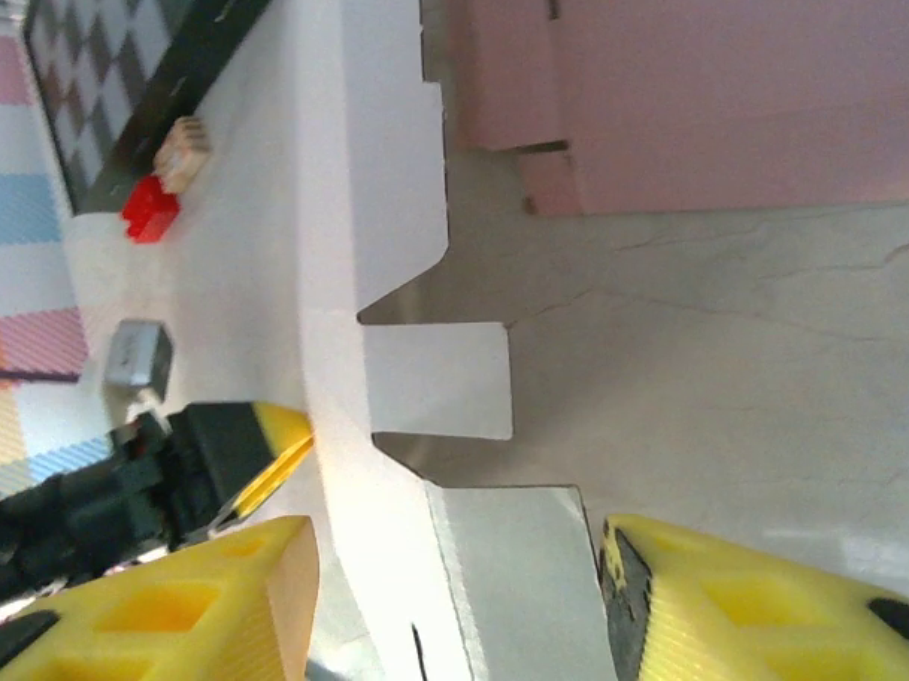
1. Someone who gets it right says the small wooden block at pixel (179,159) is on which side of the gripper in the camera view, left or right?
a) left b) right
a
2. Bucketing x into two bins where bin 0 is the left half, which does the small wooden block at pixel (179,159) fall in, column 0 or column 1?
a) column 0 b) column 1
a
